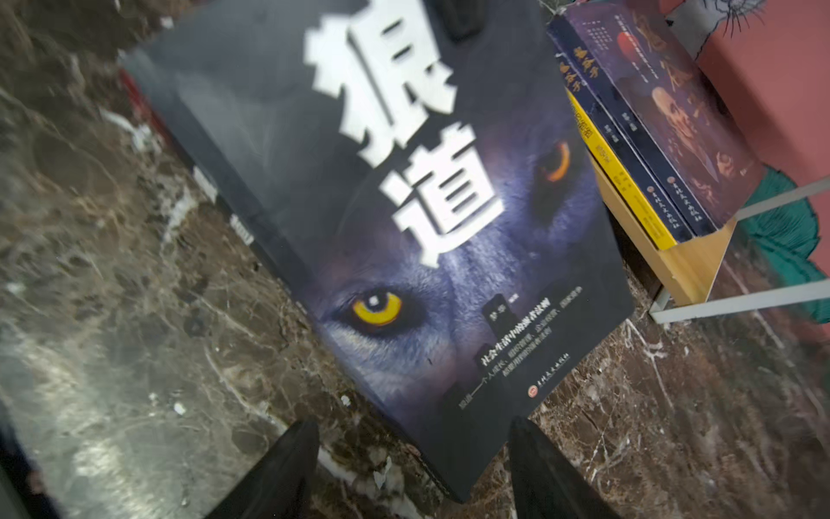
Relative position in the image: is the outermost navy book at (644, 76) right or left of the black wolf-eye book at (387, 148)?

Right.

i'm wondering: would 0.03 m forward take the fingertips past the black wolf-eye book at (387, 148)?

Nope.

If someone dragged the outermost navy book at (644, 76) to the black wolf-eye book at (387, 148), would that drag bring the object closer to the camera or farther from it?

Closer.

